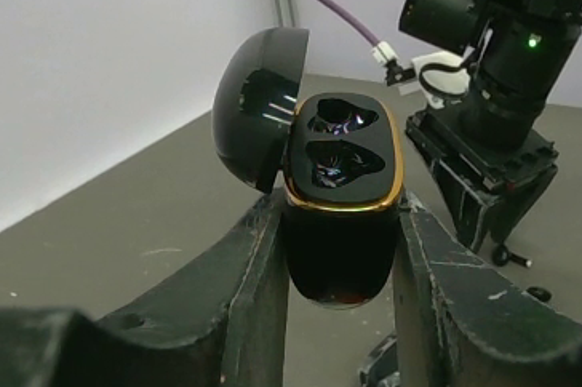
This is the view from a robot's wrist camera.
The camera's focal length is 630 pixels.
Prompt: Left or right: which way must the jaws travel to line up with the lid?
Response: Left

